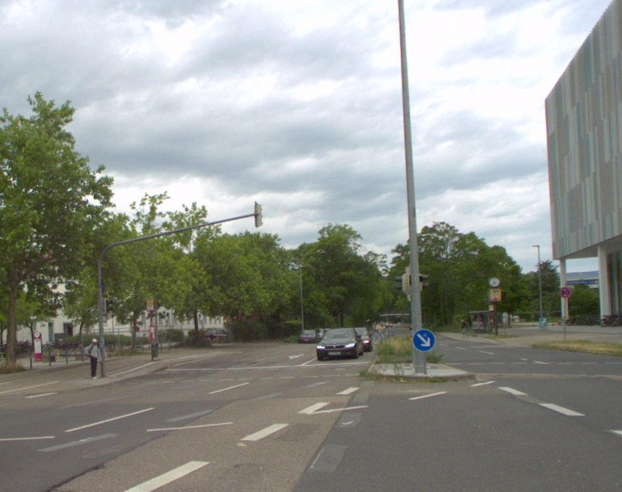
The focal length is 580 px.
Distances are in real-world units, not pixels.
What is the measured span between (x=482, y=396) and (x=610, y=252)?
59.0 meters

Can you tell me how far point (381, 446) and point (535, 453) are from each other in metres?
1.67

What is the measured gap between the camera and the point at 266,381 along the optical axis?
1794 centimetres

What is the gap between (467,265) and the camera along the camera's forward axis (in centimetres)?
8828

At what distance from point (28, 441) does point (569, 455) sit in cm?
719

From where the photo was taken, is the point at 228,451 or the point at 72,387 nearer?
the point at 228,451

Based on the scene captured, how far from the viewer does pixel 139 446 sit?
24.9 ft

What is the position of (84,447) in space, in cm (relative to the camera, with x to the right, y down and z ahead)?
(-323, 282, 759)

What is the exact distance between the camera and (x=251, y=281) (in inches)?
2065

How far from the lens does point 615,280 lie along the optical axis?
7798 centimetres

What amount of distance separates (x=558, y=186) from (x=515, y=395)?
2848 inches

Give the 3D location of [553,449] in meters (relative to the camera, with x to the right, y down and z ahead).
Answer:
(2.74, 2.42, 7.59)

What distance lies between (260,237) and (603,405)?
2757 inches

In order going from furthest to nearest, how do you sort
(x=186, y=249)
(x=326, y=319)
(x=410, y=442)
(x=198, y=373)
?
1. (x=326, y=319)
2. (x=186, y=249)
3. (x=198, y=373)
4. (x=410, y=442)

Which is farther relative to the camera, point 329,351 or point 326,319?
point 326,319

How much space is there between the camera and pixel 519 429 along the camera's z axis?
892cm

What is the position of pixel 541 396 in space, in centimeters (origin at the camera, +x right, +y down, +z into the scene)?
(447, 310, 1316)

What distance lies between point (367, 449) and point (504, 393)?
704 cm

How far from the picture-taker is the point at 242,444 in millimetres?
7655

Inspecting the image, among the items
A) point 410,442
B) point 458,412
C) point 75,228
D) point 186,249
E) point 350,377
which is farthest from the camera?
point 186,249

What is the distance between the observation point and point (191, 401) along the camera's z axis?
12950 millimetres

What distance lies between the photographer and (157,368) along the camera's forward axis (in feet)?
86.2
